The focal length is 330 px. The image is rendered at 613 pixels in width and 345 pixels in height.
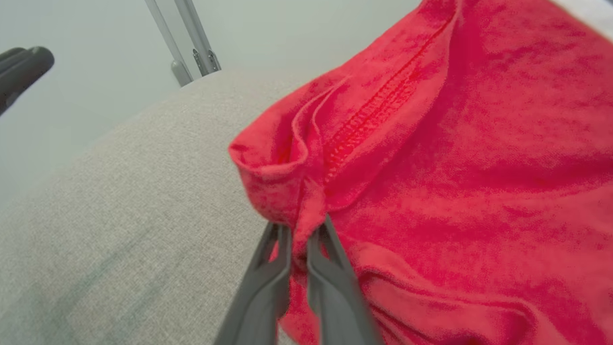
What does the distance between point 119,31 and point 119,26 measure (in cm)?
1.2

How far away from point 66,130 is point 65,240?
2.611 feet

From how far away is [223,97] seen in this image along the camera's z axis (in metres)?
0.44

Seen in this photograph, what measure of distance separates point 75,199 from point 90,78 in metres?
0.76

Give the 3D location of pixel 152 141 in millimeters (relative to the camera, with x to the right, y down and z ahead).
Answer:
(-182, -36, 383)

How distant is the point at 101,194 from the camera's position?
31.5 centimetres

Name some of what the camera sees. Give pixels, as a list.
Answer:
- pinched red hem (299, 217)

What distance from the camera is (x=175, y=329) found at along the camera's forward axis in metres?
0.19

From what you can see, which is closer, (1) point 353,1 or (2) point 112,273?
(2) point 112,273

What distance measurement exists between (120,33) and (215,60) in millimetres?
276

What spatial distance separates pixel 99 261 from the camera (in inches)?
9.65

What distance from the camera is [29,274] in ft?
0.83

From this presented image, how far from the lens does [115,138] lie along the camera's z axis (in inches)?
16.39

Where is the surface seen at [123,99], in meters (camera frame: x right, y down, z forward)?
(-0.561, -0.226, 0.993)

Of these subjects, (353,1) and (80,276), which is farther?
(353,1)

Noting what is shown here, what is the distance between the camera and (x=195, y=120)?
1.319ft

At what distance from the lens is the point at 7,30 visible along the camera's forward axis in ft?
2.35

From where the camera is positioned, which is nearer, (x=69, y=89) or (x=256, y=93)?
(x=256, y=93)
